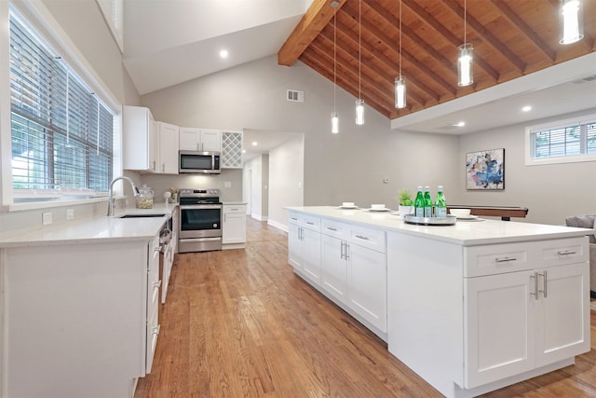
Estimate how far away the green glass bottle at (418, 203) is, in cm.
209.7
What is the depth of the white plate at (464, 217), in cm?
226.5
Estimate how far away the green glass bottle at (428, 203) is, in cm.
206.1
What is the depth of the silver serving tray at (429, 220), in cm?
195.7
